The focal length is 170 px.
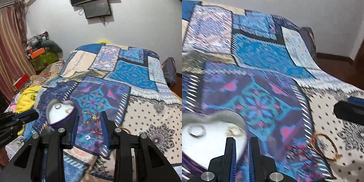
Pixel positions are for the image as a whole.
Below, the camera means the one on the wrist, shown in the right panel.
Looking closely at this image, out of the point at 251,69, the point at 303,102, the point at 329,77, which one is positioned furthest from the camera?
the point at 329,77

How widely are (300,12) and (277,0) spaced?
0.278 metres

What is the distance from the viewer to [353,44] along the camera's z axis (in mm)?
2118

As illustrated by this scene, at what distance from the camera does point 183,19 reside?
1.840 ft

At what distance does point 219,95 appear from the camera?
0.282 m

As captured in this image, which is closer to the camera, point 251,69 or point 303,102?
point 303,102

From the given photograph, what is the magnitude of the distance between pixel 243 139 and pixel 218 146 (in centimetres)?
3.3

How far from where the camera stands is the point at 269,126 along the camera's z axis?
27.3cm

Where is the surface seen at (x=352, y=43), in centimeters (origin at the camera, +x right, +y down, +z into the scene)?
(106.7, -63.0, 209.4)

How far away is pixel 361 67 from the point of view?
2044 millimetres

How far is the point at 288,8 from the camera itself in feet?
4.965

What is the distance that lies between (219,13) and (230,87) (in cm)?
50.9

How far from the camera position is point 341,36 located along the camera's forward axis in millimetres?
1959

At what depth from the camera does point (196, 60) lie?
368 millimetres

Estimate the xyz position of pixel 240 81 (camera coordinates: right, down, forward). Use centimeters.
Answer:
(-6.1, -1.9, 32.3)

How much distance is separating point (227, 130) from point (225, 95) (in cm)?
8.3

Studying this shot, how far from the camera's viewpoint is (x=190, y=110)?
0.244 metres

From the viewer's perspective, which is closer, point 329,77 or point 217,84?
point 217,84

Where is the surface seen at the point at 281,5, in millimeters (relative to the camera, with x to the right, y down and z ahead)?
(107, -786, 1471)

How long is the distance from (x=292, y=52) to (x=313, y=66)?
10.6 cm

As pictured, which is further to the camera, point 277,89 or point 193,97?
point 277,89

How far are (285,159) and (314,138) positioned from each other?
80 mm

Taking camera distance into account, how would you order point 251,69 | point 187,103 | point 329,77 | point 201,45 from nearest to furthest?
point 187,103
point 251,69
point 201,45
point 329,77
